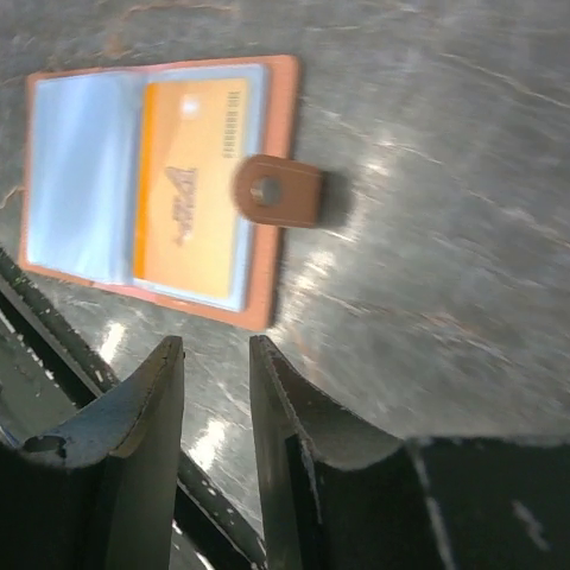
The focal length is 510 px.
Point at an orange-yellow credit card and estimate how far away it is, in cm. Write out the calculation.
Position in the image: (192, 109)
Endpoints: (180, 289), (197, 81)
Apparent span = √((197 - 180)² + (289 - 81)²) = 209 px
Actual span ≈ 8.5 cm
Depth = focal length · actual span / apparent span = 510 · 8.5 / 209 = 20.7 cm
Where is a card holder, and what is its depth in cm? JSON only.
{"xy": [81, 232], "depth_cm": 25.1}
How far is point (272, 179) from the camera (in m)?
0.159
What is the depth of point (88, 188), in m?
0.245
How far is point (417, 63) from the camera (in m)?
0.164
